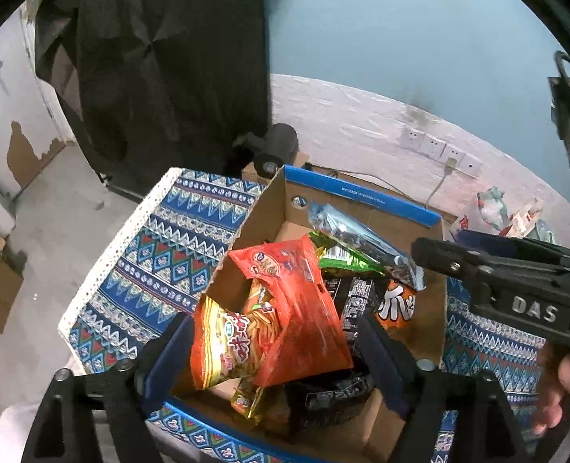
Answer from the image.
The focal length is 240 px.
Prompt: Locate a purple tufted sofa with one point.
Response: I don't see the purple tufted sofa anywhere in the frame.

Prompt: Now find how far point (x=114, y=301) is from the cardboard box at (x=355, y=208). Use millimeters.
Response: Approximately 385 mm

